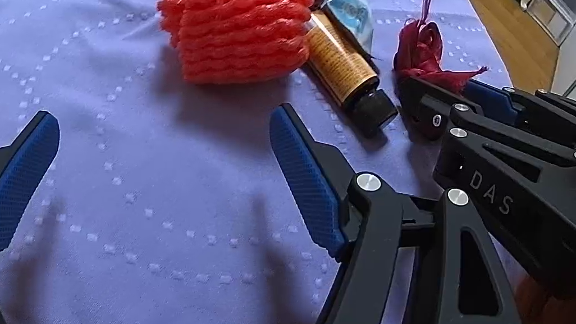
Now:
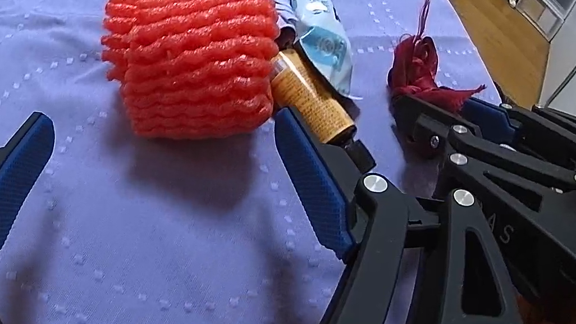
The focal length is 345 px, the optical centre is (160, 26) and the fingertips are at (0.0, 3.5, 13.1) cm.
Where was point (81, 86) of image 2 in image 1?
[128, 43]
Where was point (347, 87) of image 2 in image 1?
[369, 49]
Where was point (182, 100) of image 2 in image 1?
[232, 41]
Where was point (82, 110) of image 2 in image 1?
[131, 64]
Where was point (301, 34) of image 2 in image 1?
out of view
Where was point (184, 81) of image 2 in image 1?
[234, 24]
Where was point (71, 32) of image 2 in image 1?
out of view
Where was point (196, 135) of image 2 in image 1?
[240, 76]
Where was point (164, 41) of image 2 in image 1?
out of view
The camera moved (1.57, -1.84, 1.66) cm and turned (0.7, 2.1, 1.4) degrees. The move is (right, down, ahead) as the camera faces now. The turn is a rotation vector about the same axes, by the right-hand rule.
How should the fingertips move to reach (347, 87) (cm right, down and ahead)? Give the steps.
Match in image 1: (369, 49)
Lens distortion: too large to triangulate
Depth ≈ 14.9 cm
Right of the camera ≈ 9.2 cm
Down from the camera ≈ 3.0 cm
Offset = (right, down, depth) − fingertips = (9.2, 3.0, 14.9) − (0.0, 3.5, 13.1) = (9.2, -0.5, 1.8) cm
If I closed now, would that point be between the fingertips? no
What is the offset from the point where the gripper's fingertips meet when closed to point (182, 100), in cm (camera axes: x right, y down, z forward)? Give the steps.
Match in image 1: (232, 41)
Lens distortion: small
Without the rotation = (232, 41) rotated by (-0.7, -2.1, -1.4) degrees = (219, 44)
Shift in y = 44 − 100 = -56 px
Pixels from centre = 44 − 26 = 18 px
Depth = (focal length × move down − pixels from centre × move ahead) ÷ shift = (345 × (-1.84) − 18 × 1.66) ÷ (-56) = (-634.8 − 29.88) ÷ (-56) = -664.68 ÷ (-56) = 11.9 cm
Right of the camera = (x − centre x) × depth ÷ focal length = (182 − 160) × 11.9 ÷ 345 = 0.8 cm
Down from the camera = (y − centre y) × depth ÷ focal length = (100 − 26) × 11.9 ÷ 345 = 2.6 cm
Offset = (right, down, depth) − fingertips = (0.8, 2.6, 11.9) − (0.0, 3.5, 13.1) = (0.8, -0.9, -1.2) cm
If I closed now, would that point be between the fingertips? maybe
